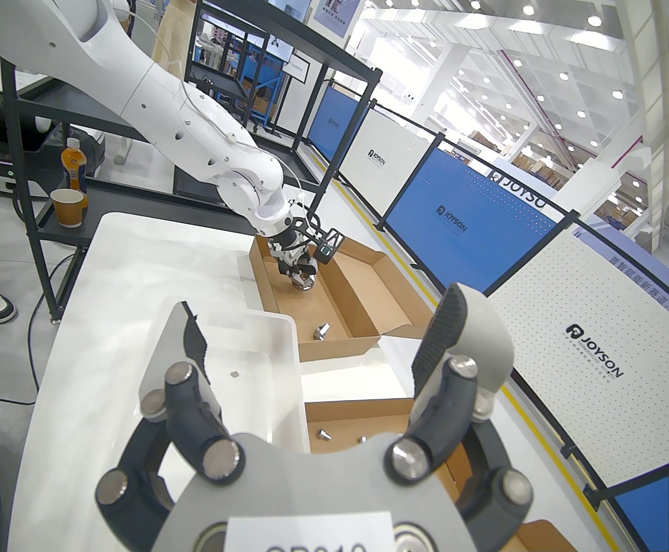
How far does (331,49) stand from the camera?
52.4cm

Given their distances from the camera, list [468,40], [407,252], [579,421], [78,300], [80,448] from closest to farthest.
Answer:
[80,448]
[78,300]
[579,421]
[407,252]
[468,40]

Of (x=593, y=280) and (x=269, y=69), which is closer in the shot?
(x=593, y=280)

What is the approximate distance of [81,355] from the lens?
311mm

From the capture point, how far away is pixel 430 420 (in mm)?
64

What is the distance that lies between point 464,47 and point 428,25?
703 mm

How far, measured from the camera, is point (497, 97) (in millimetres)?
4218

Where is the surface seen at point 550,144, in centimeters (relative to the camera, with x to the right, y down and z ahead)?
(405.0, -231.7, 421.8)

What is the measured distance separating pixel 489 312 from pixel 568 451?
2272 millimetres

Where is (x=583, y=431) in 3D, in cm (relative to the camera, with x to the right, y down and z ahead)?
(155.9, 96.9, 137.3)

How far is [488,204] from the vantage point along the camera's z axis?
5.940ft

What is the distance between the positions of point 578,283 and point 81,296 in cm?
221.5

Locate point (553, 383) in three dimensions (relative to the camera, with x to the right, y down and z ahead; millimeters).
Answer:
(1460, 724, 1521)

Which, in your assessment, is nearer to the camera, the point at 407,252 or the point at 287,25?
the point at 287,25

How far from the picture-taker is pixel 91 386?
294mm

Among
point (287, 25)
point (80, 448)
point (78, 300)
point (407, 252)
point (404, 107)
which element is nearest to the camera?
point (80, 448)

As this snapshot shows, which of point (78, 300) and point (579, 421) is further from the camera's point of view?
point (579, 421)

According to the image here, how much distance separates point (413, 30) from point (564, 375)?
5.38 m

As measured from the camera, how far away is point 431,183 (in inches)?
86.29

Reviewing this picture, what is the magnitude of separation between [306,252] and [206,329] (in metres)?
0.24

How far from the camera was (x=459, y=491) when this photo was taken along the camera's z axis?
40.0 centimetres

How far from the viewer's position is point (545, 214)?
154.5cm

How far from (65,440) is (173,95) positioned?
0.41 metres
